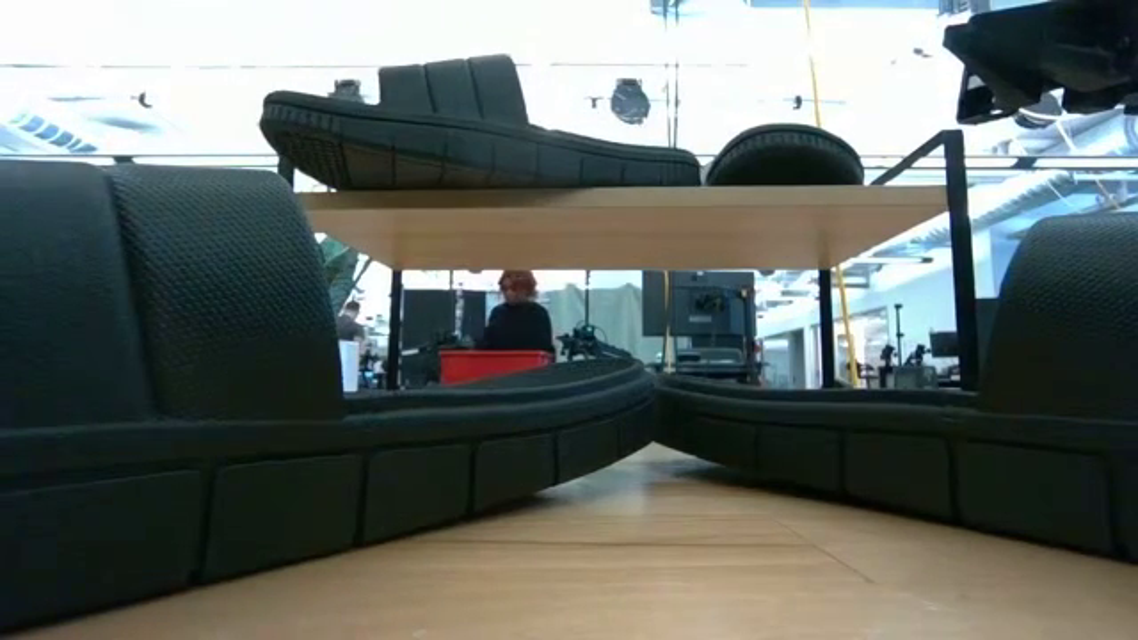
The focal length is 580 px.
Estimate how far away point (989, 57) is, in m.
0.333
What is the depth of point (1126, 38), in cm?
29.2
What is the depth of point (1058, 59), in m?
0.304
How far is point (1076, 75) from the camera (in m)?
0.307
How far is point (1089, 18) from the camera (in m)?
0.304
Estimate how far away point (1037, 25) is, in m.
0.304
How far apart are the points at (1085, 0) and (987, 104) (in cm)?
11.8
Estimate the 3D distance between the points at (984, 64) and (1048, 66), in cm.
3.1
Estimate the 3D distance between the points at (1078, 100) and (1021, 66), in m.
0.046
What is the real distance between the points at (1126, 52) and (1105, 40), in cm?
1.6
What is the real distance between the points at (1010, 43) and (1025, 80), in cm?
4.7
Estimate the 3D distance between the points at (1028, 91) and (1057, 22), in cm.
4.6
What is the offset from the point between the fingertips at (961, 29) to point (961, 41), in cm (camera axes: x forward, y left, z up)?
0.8, -0.5, -0.3
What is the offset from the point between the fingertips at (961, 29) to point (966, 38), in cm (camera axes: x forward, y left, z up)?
0.8, -0.8, -0.1
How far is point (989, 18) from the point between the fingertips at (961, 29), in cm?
1.4
